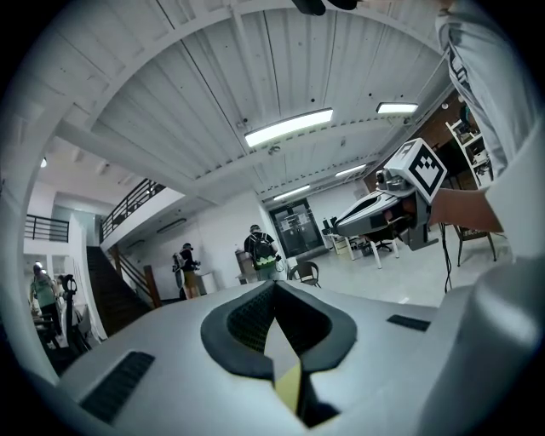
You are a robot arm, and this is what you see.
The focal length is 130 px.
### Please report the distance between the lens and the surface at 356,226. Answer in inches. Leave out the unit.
7.4

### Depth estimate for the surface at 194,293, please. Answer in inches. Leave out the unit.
101.6

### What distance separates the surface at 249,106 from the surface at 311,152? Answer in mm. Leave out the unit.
1943

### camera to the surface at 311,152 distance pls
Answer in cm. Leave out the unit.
282.9

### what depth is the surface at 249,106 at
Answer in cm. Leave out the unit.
133.7

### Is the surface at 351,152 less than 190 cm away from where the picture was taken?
No.

